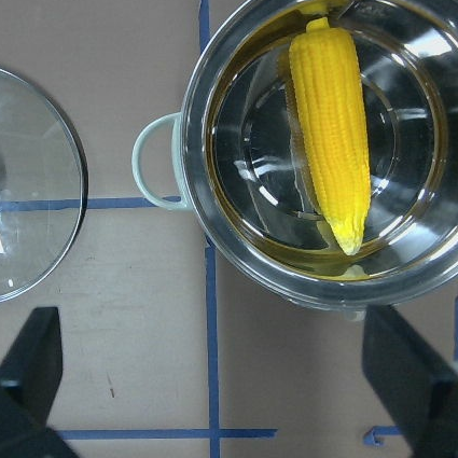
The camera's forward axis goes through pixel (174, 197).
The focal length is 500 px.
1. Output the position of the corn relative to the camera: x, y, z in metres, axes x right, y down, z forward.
(0.113, -0.095, 0.378)
